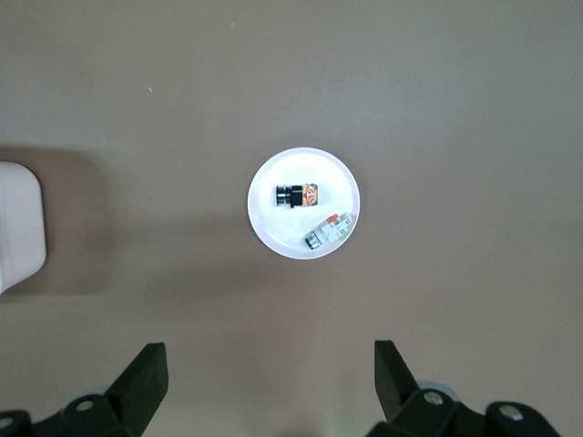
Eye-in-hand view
**Question:** Euclidean distance, fingertips → the plate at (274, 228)? Use m.
**Answer:** 0.441

